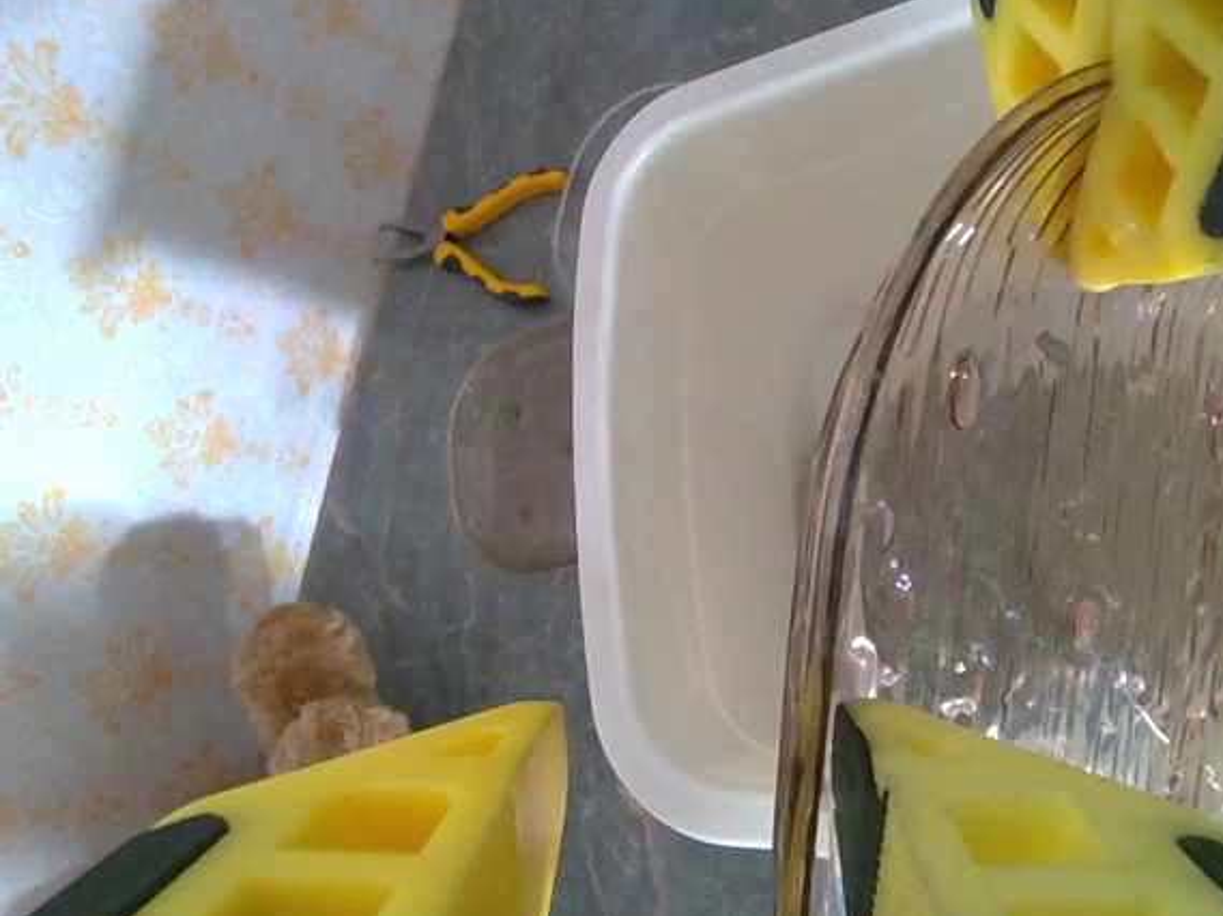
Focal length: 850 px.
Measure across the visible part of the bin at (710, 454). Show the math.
True span: about 22.7 cm
Edges: (606, 757), (828, 31)
Apparent span = sqrt((828 - 606)^2 + (757 - 31)^2) = 759 px
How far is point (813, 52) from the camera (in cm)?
25.9
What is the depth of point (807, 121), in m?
0.280
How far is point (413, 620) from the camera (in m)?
0.515
